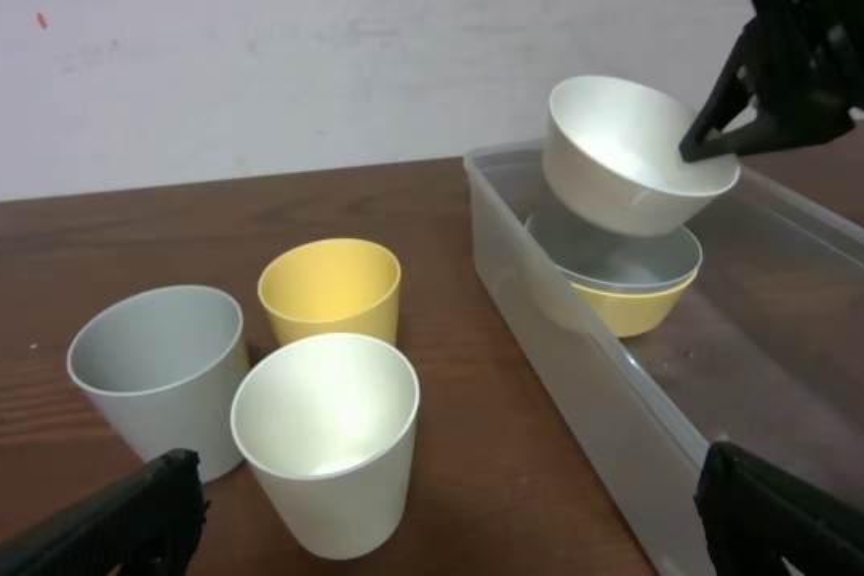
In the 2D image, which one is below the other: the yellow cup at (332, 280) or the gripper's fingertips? In the 2D image, the gripper's fingertips are below the yellow cup at (332, 280).
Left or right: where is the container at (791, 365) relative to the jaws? Right, that's it.
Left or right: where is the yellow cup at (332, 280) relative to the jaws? Left, that's it.
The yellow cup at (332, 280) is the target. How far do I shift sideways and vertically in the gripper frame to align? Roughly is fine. Move 7 centimeters left and 6 centimeters down.
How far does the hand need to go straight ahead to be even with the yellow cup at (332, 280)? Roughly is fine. 22 centimeters along the approach axis.
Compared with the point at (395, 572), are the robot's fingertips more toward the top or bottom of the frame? The robot's fingertips are nearer the top of the frame than the point at (395, 572).
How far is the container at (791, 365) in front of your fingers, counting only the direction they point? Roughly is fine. Roughly 21 centimeters ahead of the tips.
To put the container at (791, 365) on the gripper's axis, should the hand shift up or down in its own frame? Move the gripper down.
